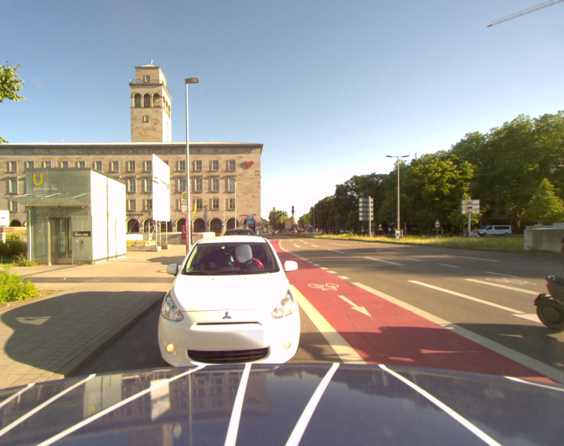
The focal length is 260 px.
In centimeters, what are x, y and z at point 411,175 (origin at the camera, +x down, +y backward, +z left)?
(-1000, -5973, -2685)

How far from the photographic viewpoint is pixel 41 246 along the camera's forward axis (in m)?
9.95

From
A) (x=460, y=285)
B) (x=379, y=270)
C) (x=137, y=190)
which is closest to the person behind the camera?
(x=460, y=285)

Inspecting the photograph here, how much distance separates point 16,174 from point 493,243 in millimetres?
76536

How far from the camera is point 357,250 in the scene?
19.0 metres

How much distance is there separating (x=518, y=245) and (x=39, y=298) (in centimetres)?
2087

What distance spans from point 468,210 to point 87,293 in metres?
39.3

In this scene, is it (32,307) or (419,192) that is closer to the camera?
(32,307)

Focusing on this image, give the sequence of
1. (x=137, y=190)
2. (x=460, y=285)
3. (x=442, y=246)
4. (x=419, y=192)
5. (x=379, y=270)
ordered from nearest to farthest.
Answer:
(x=460, y=285) < (x=379, y=270) < (x=442, y=246) < (x=137, y=190) < (x=419, y=192)

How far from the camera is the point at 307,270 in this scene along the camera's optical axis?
10695 mm

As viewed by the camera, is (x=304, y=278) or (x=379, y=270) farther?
(x=379, y=270)

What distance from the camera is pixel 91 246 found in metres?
10.3

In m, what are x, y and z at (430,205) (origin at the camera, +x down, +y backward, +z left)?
(-3.71, -62.79, -32.30)

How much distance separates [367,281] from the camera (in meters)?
8.44

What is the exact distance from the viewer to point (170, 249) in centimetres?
2034

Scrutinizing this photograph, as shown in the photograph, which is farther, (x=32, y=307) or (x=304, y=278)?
(x=304, y=278)

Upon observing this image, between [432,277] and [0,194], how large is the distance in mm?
75630

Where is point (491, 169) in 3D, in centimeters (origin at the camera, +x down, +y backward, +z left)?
(-1132, -6351, -4465)

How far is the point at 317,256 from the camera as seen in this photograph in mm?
15811

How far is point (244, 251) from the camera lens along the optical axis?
4072 millimetres

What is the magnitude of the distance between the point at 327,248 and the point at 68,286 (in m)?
18.2

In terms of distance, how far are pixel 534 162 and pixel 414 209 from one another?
96.0ft

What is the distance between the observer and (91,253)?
33.7 ft
